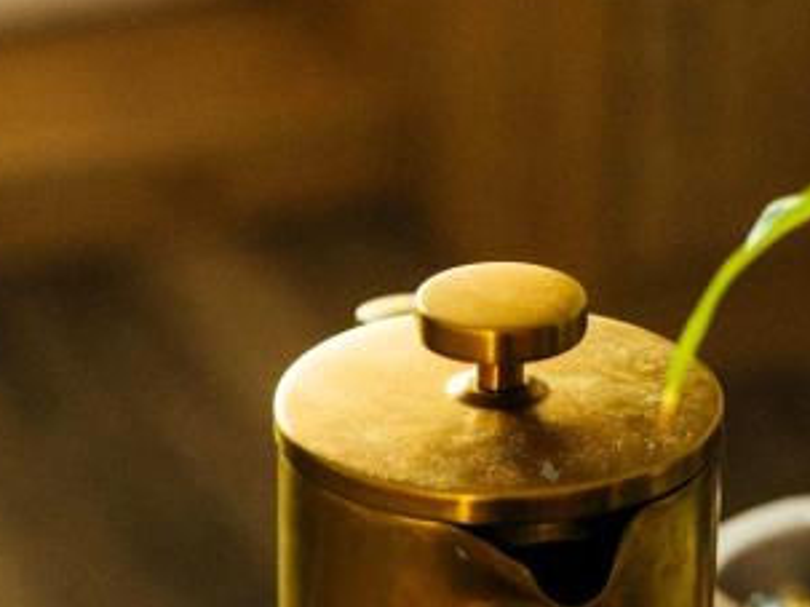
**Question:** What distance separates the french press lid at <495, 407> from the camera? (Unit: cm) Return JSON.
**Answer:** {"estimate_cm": 84.7}

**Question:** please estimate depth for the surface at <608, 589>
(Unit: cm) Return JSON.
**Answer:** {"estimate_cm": 84.0}

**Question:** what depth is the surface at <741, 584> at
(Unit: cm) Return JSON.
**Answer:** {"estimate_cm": 104.8}

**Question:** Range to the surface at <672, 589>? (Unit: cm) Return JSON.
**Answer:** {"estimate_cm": 85.4}

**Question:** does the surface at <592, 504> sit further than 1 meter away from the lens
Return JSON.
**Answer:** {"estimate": false}

